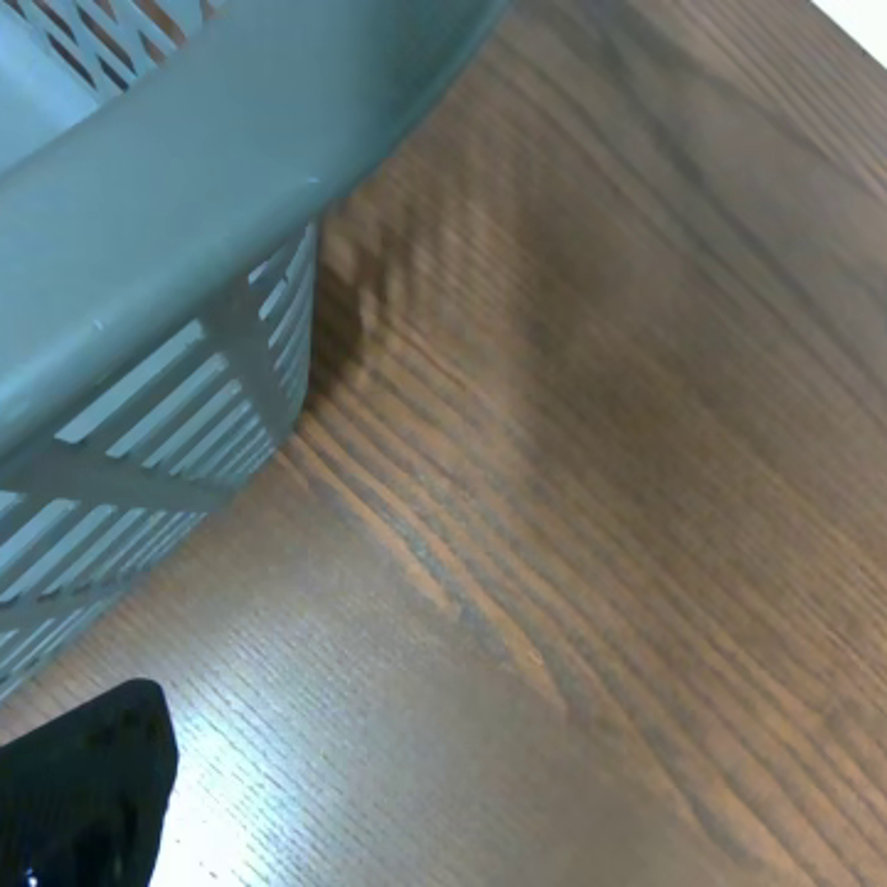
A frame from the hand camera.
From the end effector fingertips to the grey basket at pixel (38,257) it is 75 millimeters.
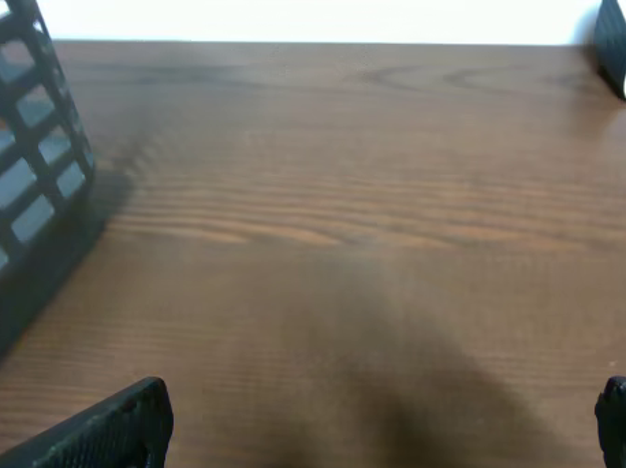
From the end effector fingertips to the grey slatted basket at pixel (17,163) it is 224 millimeters.
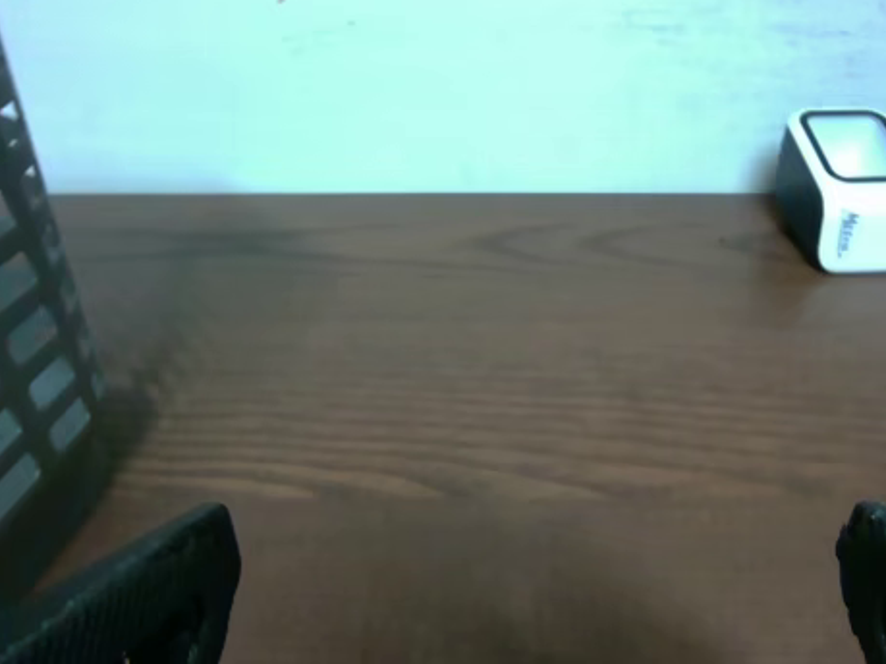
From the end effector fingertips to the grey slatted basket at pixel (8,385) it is 228 millimeters.
